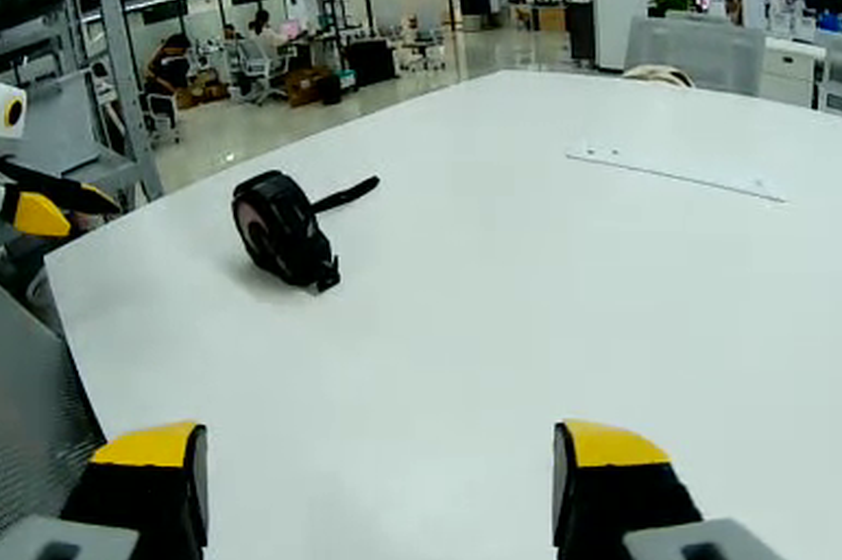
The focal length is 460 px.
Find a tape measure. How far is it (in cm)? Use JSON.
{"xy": [284, 229], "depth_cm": 35.7}
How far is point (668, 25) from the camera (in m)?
1.069
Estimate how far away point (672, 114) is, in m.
0.685
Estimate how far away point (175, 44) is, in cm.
514.7
